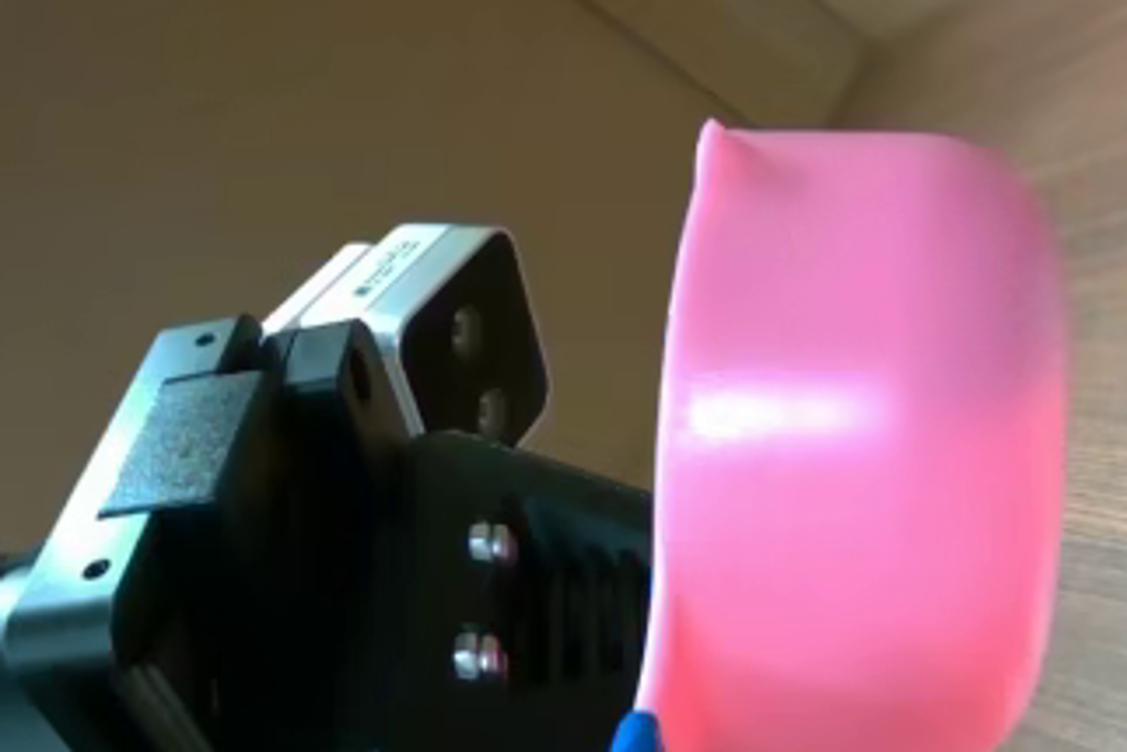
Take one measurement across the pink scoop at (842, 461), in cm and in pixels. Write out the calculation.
Real size: about 3.6 cm
Endpoints: (660, 448), (1058, 478)
Size in the image = sqrt((1058 - 660)^2 + (478 - 448)^2) = 399 px
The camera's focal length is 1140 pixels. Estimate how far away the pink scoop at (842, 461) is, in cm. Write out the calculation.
Distance from the camera = focal length * real size / size in the image = 1140 * 3.6 / 399 = 10.3 cm
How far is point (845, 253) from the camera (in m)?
0.105
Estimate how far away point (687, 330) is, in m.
0.104
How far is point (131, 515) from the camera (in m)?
0.129
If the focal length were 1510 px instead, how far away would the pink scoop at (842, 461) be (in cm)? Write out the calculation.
Distance from the camera = focal length * real size / size in the image = 1510 * 3.6 / 399 = 13.6 cm
